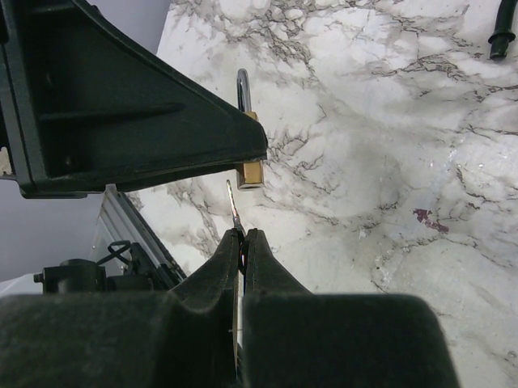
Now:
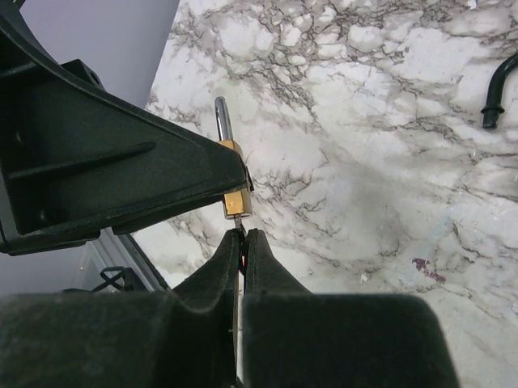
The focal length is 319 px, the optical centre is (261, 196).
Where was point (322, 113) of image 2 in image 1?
[319, 66]
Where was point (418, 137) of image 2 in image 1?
[419, 79]
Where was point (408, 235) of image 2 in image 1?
[408, 185]
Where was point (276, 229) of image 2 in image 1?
[274, 192]
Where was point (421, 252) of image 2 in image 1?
[422, 202]
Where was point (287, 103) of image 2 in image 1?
[284, 60]
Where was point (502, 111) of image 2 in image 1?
[512, 37]
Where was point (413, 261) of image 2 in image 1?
[414, 212]
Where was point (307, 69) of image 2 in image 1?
[304, 22]
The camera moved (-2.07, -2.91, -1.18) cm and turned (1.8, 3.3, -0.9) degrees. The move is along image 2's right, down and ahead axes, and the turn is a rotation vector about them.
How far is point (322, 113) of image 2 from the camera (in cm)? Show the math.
Same point in image 1: (319, 66)
Lens distortion: small
Without the rotation = (319, 66) rotated by (-1.8, -3.3, 0.9) degrees = (302, 79)
Parallax in y = 79 - 113 = -34 px
Pixels from centre = 79 - 196 = -117 px
Depth = (focal length × move down - pixels from centre × move ahead) / parallax = (319 × (-2.91) - (-117) × (-1.18)) / (-34) = (-928.29 - 138.06) / (-34) = -1066.35 / (-34) = 31.4 cm
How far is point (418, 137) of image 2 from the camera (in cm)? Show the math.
Same point in image 1: (419, 79)
Lens distortion: small
Without the rotation = (419, 79) rotated by (-1.8, -3.3, 0.9) degrees = (397, 95)
Parallax in y = 95 - 137 = -42 px
Pixels from centre = 95 - 196 = -101 px
Depth = (focal length × move down - pixels from centre × move ahead) / parallax = (319 × (-2.91) - (-101) × (-1.18)) / (-42) = (-928.29 - 119.18) / (-42) = -1047.47 / (-42) = 24.9 cm
